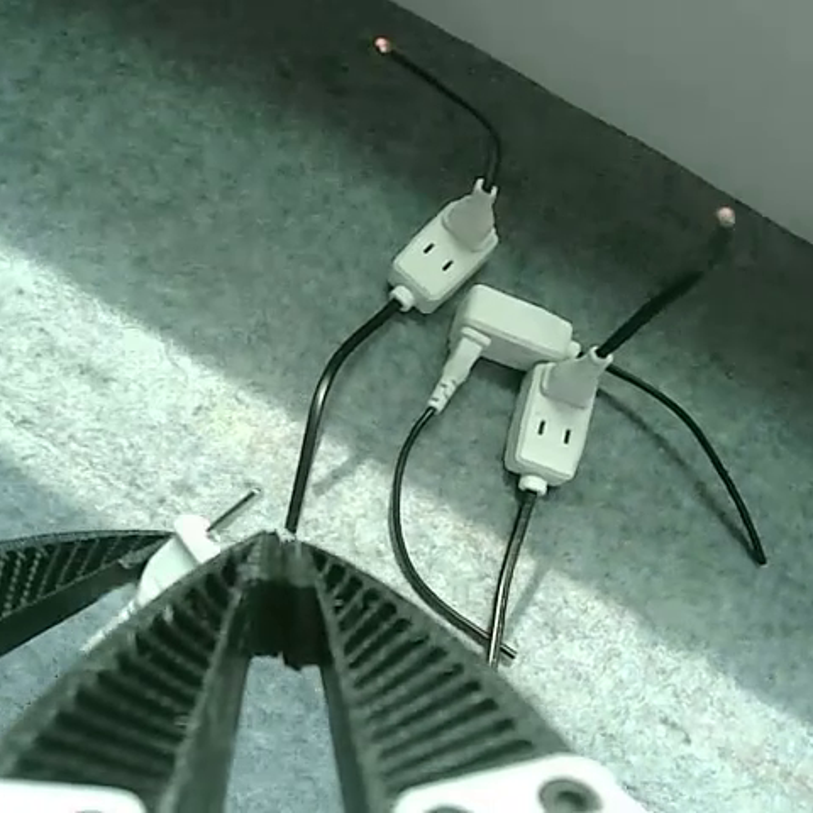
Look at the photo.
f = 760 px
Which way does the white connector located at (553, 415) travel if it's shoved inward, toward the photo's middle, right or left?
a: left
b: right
a
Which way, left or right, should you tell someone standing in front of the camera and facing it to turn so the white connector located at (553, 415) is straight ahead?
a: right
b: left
b
